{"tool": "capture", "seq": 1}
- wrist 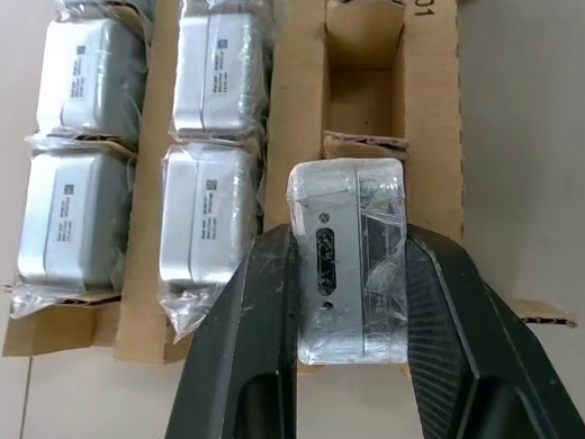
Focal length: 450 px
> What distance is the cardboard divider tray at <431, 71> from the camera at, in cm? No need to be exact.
14 centimeters
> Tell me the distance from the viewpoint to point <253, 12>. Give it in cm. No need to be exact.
14 centimeters
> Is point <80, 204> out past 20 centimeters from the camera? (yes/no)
no
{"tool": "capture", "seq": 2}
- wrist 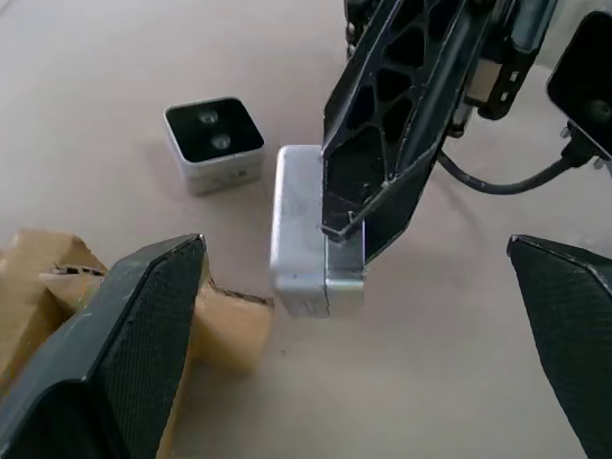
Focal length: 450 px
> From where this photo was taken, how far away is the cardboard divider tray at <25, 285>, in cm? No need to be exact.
14 centimeters
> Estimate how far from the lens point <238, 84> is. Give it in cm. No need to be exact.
26 centimeters
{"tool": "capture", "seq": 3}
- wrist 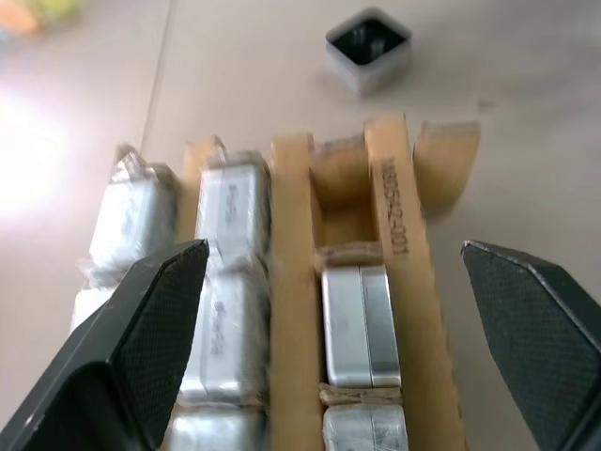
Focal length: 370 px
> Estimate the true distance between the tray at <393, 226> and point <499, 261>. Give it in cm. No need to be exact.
6 centimeters
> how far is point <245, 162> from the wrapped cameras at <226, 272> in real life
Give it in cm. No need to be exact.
5 centimeters
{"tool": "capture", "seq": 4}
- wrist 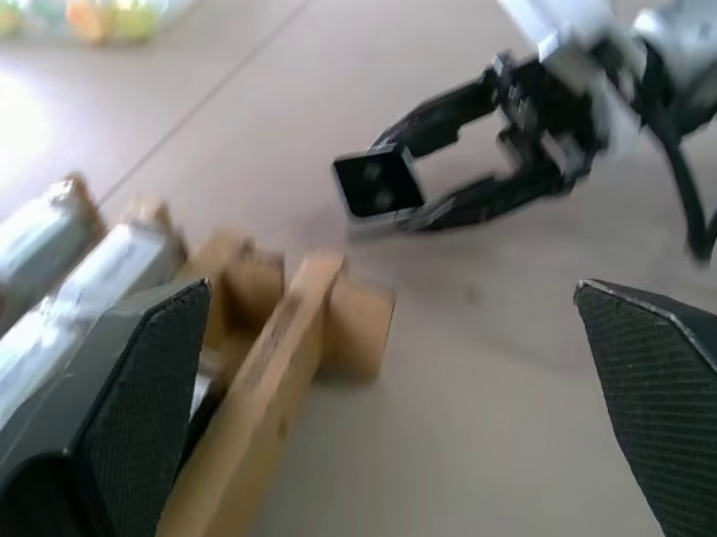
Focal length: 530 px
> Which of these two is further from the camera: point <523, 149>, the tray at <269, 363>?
point <523, 149>
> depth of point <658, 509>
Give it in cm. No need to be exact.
8 centimeters
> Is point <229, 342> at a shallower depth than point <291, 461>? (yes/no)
no
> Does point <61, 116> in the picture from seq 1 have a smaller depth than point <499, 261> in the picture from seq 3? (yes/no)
no
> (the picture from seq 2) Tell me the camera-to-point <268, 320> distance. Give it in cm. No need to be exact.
14 centimeters
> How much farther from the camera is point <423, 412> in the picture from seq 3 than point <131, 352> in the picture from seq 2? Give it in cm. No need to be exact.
5 centimeters
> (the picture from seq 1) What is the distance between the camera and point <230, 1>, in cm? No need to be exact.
14 centimeters
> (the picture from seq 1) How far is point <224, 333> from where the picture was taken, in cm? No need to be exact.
7 centimeters
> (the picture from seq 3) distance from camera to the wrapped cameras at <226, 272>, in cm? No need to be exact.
13 centimeters
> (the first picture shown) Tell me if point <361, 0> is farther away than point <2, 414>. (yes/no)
no
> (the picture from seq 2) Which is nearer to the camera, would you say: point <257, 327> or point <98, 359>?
point <98, 359>
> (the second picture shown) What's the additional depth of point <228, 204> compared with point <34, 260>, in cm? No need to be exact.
7 centimeters
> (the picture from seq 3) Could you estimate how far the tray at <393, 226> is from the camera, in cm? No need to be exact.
15 centimeters
